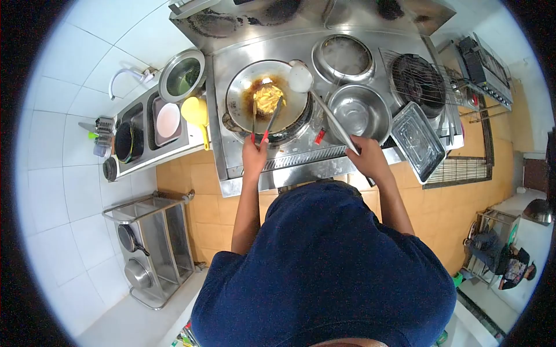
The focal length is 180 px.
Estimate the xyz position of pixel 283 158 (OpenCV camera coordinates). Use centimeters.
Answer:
(-1.9, -6.1, 77.3)

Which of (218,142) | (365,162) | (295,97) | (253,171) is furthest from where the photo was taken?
(218,142)

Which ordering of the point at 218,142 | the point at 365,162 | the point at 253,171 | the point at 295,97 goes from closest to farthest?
the point at 365,162 < the point at 253,171 < the point at 295,97 < the point at 218,142

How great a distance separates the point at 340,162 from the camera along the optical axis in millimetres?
717

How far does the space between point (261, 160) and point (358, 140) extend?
0.29 meters

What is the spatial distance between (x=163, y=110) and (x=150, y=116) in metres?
0.10

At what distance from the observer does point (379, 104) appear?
0.67m

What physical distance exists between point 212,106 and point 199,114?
0.07 meters

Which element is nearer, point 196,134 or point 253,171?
point 253,171

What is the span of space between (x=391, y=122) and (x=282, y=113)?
1.522 ft

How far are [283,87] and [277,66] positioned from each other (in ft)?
0.33

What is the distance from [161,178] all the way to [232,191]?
1358 mm

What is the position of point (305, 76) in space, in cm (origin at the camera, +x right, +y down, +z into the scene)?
(6.5, -36.1, 59.2)

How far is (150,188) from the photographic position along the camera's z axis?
1524 millimetres

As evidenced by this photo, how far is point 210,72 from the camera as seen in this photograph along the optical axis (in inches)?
27.99

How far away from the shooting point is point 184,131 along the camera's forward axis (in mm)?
820

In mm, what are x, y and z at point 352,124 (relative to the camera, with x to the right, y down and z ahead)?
(289, -221, 748)

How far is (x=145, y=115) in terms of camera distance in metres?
0.84

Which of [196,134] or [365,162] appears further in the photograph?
[196,134]

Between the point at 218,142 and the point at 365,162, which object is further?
the point at 218,142

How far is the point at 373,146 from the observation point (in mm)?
395

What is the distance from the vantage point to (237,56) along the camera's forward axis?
2.428ft

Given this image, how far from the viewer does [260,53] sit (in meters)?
1.26
